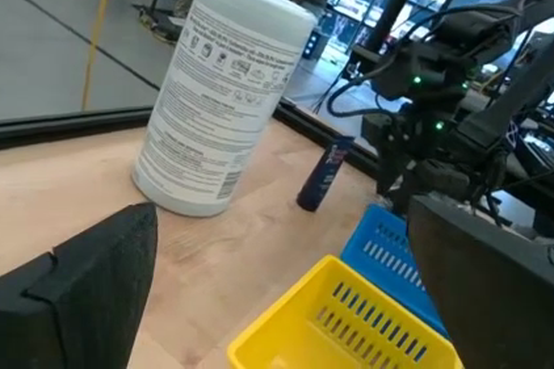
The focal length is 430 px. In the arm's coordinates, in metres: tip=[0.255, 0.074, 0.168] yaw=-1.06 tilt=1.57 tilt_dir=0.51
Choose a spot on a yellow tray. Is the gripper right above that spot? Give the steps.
Yellow tray: pixel (335, 327)
Spot straight below the gripper: below the picture
Error right in the picture ≈ 0.137 m
Error up in the picture ≈ 0.163 m
Picture right, in the arm's axes = (cos(yaw), sin(yaw)) = (cos(-1.06), sin(-1.06)) = (0.489, -0.872)
Picture up, in the arm's axes = (-sin(yaw), cos(yaw)) = (0.872, 0.489)
Move = error right × picture right + error up × picture up = 0.137 × (0.489, -0.872) + 0.163 × (0.872, 0.489) = (0.209, -0.040) m
Goal = tip + move = (0.255, 0.074) + (0.209, -0.040) = (0.464, 0.034) m
Distance to move = √(0.209² + (-0.040)²) = 0.213 m
Lined up (within 0.02 m)? 0.213 ≥ 0.02, so no
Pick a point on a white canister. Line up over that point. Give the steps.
White canister: pixel (247, 28)
Spot straight below the gripper: below the picture
Error right in the picture ≈ -0.014 m
Error up in the picture ≈ 0.246 m
Picture right, in the arm's axes = (cos(yaw), sin(yaw)) = (cos(-1.06), sin(-1.06)) = (0.489, -0.872)
Picture up, in the arm's axes = (-sin(yaw), cos(yaw)) = (0.872, 0.489)
Move = error right × picture right + error up × picture up = -0.014 × (0.489, -0.872) + 0.246 × (0.872, 0.489) = (0.208, 0.133) m
Goal = tip + move = (0.255, 0.074) + (0.208, 0.133) = (0.463, 0.207) m
Distance to move = √(0.208² + 0.133²) = 0.247 m
Lined up already (within 0.02 m)? 0.247 ≥ 0.02, so no
